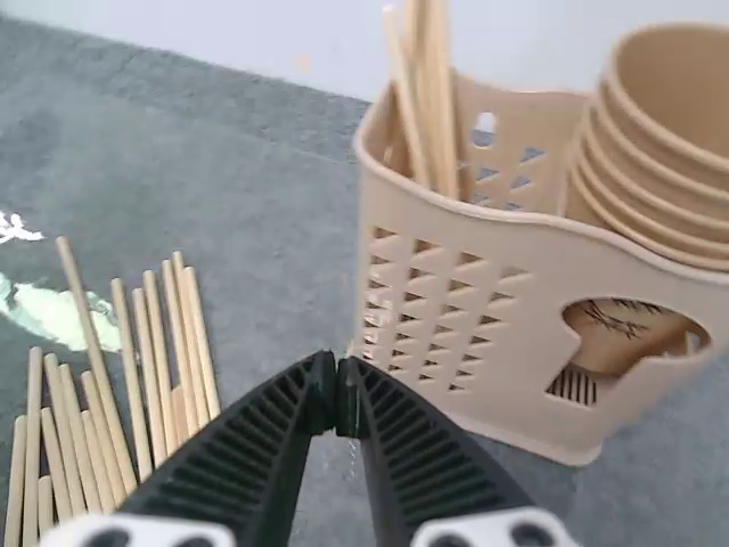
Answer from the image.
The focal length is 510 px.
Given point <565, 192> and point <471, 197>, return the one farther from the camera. Point <471, 197> lies farther out.
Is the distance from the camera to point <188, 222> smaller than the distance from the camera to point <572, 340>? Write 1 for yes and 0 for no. 0
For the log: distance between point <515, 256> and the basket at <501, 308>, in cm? 2.9 centimeters or so.
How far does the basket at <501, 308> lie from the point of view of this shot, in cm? The depth is 19.3 centimeters.
